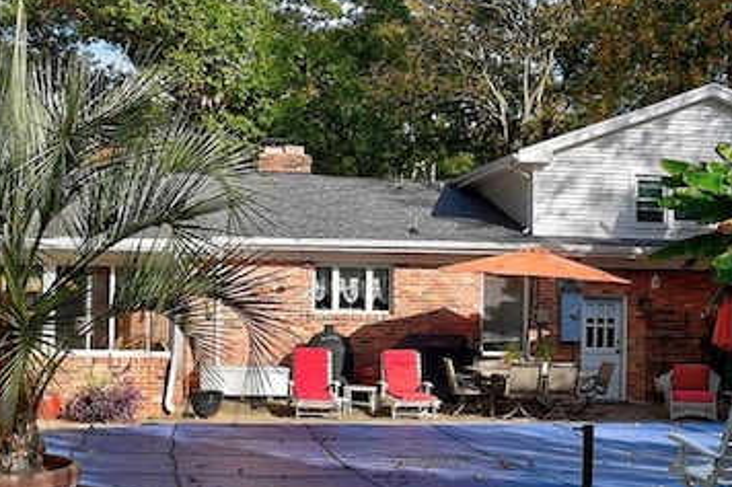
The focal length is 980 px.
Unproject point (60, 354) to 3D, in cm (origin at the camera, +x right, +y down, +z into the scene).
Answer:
(-192, 70, 601)

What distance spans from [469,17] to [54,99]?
2628 centimetres

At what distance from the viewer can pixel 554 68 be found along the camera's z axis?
32129 millimetres

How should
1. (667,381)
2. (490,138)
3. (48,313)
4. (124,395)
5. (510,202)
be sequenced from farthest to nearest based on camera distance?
(490,138)
(510,202)
(667,381)
(124,395)
(48,313)

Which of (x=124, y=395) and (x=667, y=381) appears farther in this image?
(x=667, y=381)

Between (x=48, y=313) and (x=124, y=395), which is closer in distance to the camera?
(x=48, y=313)

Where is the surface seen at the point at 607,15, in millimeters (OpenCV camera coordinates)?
(6380, -6045, 26459)

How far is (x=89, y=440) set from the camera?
38.4ft

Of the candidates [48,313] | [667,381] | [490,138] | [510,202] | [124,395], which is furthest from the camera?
[490,138]

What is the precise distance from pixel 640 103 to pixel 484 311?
46.4 feet

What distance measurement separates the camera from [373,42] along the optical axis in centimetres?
3409

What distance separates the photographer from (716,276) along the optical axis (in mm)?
5417

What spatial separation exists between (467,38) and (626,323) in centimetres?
1552

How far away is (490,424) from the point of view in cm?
1482

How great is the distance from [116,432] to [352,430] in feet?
10.6

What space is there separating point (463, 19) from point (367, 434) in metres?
20.8

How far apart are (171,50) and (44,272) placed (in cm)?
2031

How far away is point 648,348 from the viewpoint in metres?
18.3

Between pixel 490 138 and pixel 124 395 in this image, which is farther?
pixel 490 138

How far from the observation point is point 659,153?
19.1 meters

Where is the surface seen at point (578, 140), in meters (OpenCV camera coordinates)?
(3.96, -1.92, 18.56)

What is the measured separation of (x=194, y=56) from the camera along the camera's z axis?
26.2 metres

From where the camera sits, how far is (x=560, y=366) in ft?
50.7
